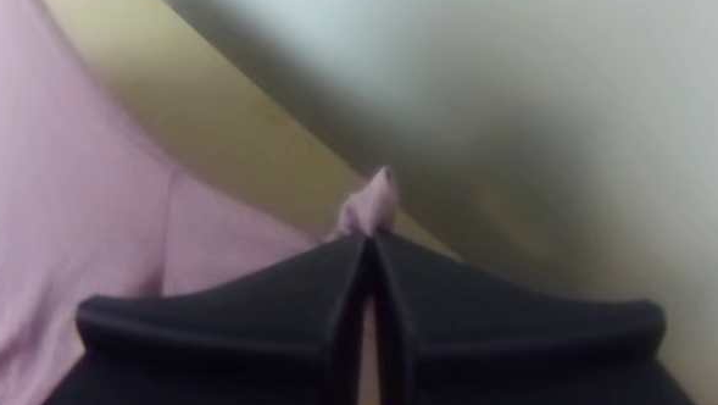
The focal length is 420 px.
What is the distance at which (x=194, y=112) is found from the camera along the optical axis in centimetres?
39.9

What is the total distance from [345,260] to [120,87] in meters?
0.42

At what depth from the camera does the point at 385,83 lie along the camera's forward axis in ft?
1.89

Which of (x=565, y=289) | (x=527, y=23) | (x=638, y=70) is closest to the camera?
(x=638, y=70)

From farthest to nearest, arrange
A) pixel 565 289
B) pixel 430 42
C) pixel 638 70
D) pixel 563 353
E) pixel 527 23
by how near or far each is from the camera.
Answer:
pixel 565 289
pixel 430 42
pixel 527 23
pixel 638 70
pixel 563 353

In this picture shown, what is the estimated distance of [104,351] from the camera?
0.04m

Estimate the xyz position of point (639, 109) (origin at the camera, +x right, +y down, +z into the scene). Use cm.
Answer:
(30.7, -9.0, 37.6)

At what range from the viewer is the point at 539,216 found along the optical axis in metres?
0.53

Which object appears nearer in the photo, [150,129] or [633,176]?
[150,129]

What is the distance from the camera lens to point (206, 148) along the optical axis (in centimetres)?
38.2

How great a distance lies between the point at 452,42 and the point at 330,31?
0.20 metres

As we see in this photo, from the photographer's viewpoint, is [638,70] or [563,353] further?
[638,70]

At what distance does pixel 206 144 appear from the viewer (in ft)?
1.26

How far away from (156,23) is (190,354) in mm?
533

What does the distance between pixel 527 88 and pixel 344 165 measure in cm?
23.1

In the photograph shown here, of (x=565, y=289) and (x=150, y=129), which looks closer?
(x=150, y=129)

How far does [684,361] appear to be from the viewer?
1.674 ft

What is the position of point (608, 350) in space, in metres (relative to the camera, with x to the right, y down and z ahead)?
(0.027, 0.018, 0.039)

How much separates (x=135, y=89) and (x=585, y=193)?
54.1 cm

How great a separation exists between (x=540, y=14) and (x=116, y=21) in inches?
20.26

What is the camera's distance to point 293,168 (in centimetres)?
39.9

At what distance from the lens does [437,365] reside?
3.9 cm

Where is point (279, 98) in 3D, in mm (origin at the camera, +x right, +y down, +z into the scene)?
(-147, -188, 743)
